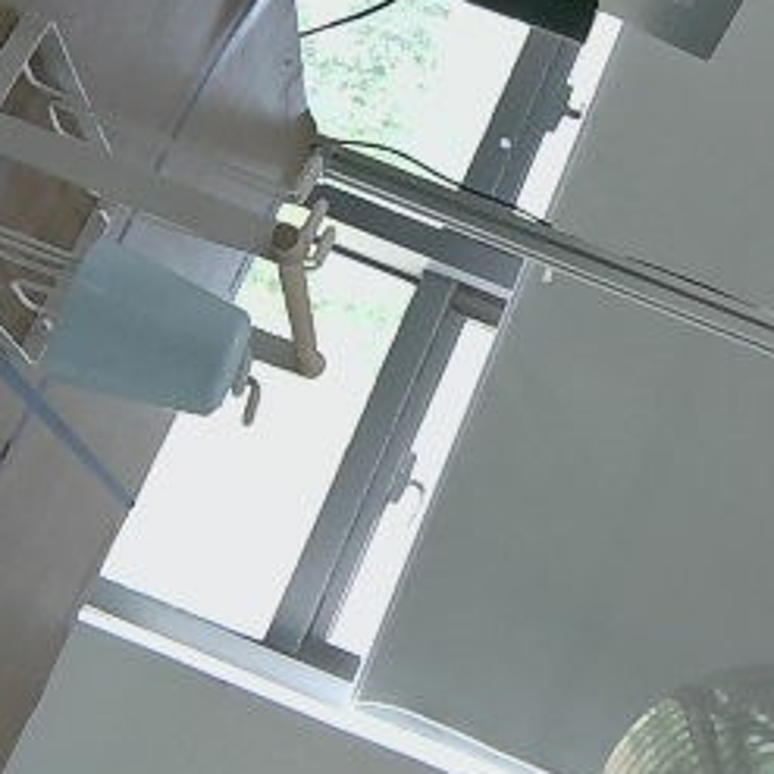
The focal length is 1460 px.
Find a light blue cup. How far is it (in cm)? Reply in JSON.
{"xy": [145, 336], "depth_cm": 69.3}
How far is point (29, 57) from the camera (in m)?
0.75
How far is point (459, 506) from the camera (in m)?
2.52
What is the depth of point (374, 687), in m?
2.46
